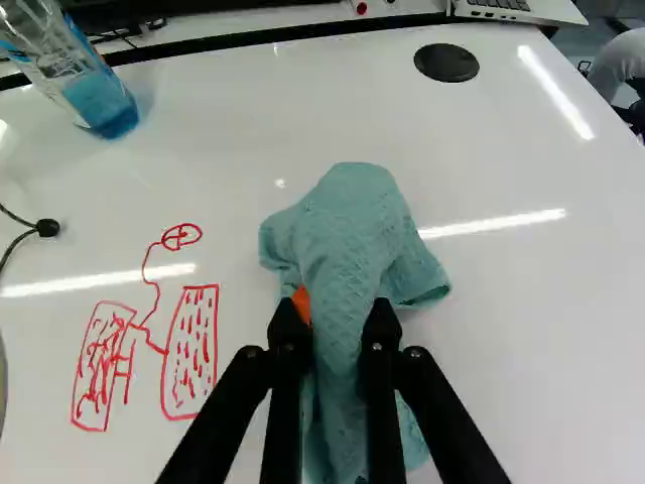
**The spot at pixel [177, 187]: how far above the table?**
about 0mm

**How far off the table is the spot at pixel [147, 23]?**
about 17mm

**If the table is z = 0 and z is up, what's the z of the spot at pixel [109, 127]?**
about 15mm

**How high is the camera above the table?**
about 208mm

